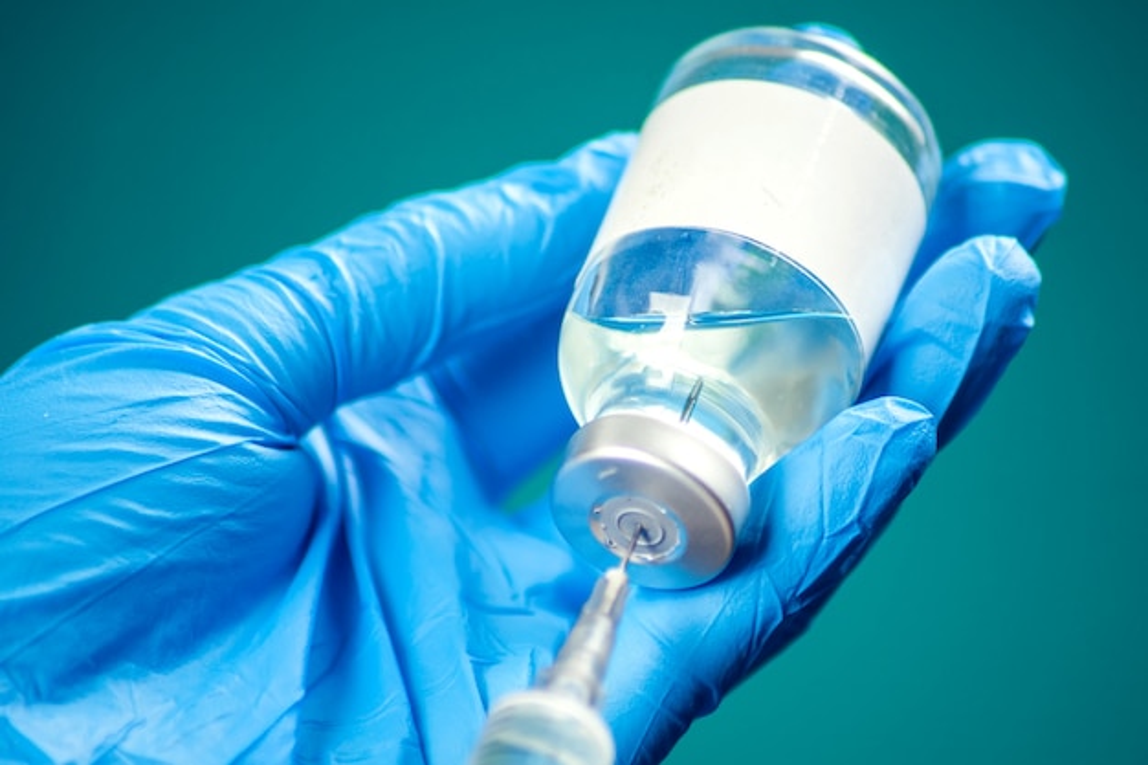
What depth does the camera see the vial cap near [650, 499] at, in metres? 0.178 metres
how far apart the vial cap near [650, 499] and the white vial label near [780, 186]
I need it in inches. 1.5 inches
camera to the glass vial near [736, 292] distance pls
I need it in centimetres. 18.8 centimetres
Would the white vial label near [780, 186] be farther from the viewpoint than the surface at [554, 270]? no
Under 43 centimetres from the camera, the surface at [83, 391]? yes
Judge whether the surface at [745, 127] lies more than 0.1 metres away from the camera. yes
